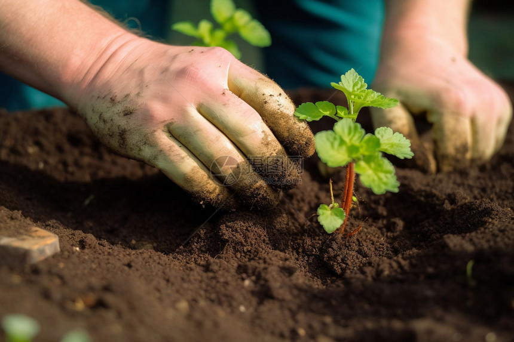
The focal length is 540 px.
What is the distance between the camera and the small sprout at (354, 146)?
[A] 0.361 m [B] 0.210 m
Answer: [A]
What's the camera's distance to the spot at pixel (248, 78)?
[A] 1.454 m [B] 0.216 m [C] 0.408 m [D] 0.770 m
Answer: [C]
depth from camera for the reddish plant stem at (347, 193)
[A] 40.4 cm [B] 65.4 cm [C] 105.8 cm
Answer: [A]
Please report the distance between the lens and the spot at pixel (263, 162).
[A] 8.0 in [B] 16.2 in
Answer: [B]
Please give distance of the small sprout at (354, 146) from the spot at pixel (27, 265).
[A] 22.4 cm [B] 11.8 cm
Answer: [A]
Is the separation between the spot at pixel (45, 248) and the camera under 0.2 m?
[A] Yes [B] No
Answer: [B]
